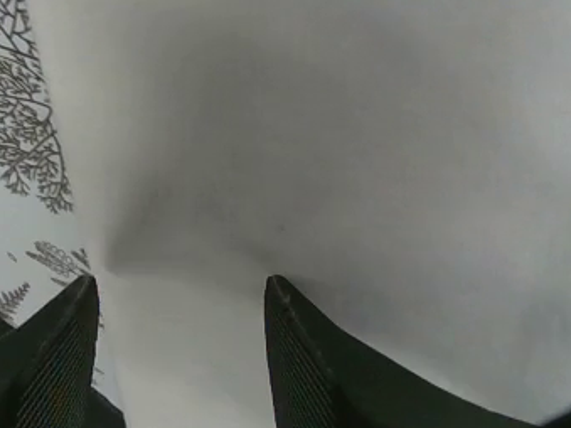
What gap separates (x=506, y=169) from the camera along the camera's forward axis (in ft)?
0.395

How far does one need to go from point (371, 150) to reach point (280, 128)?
0.017m

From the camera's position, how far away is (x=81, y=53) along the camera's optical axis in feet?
0.428

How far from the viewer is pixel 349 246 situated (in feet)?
0.457

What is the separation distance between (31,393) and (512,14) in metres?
0.089

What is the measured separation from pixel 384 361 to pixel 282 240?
4.9 centimetres

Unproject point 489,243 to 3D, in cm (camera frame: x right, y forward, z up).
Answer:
(3.7, 13.0, -0.5)

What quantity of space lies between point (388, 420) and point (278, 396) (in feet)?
0.180

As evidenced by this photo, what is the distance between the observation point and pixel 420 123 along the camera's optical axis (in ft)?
0.392

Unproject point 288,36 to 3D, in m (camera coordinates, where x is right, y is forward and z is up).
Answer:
(0.000, 0.117, 0.031)

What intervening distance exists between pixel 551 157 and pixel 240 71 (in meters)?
0.055

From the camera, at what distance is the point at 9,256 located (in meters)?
0.180

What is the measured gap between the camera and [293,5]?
0.113 metres

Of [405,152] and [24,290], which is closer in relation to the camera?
[405,152]

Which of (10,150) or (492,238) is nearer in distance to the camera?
(492,238)

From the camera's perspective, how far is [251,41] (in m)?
0.119

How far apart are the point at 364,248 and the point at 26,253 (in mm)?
96

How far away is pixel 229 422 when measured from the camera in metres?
0.184

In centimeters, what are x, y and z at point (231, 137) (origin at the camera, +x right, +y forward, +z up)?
(-1.1, 13.1, 1.5)

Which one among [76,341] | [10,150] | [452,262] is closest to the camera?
[76,341]

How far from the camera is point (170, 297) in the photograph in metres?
0.162

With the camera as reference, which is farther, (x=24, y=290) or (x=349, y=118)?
(x=24, y=290)

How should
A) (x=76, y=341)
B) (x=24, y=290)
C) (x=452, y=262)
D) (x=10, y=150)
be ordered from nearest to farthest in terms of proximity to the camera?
(x=76, y=341), (x=452, y=262), (x=10, y=150), (x=24, y=290)
